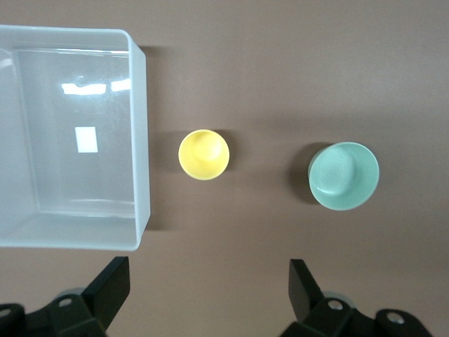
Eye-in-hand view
If the left and right halves of the photo were swapped, would the cup end up in the left half?
(A) no (B) yes
Answer: B
Which direction of camera yaw, right or left, would take the cup farther from the middle of the image?
(A) right (B) left
Answer: B
